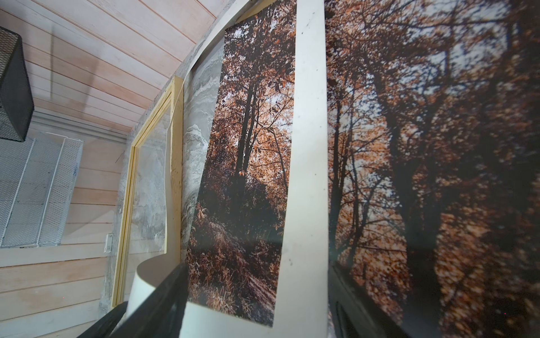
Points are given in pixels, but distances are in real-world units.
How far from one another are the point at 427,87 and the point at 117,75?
25.47 inches

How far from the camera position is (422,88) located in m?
0.112

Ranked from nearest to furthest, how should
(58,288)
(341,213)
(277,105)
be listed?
(341,213)
(277,105)
(58,288)

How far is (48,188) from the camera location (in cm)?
58.8

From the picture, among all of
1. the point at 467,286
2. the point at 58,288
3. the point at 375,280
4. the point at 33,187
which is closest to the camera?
the point at 467,286

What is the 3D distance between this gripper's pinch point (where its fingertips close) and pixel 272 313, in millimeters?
93

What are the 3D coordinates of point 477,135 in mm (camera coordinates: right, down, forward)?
(110, -14, 94)

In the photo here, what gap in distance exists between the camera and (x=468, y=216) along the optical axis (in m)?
0.091

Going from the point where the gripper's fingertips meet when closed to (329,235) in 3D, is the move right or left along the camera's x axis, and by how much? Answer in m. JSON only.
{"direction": "right", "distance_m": 0.053}

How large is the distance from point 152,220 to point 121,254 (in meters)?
0.192

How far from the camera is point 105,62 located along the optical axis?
1.530ft

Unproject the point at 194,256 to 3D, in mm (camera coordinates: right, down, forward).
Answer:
(-86, 116, 257)

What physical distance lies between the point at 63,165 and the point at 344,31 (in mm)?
853

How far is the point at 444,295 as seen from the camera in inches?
3.64

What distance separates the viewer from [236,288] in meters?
0.192

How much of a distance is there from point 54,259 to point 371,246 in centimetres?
96.1

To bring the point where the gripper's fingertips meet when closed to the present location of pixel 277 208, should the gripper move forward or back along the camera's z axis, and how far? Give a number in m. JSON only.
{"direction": "forward", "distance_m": 0.079}

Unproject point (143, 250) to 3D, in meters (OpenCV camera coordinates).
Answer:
(-0.248, 0.174, 0.414)

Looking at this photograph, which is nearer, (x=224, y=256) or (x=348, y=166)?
(x=348, y=166)

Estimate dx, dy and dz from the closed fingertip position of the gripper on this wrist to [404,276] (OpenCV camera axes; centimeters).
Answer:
(8.3, 0.7, 1.0)

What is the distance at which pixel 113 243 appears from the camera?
2.117 ft

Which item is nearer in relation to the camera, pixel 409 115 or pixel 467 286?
pixel 467 286

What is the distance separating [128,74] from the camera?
502mm

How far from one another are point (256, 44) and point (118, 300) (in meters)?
0.601

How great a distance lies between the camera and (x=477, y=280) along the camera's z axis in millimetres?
86

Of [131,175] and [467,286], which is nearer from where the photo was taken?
[467,286]

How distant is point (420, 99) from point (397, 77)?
2.1 centimetres
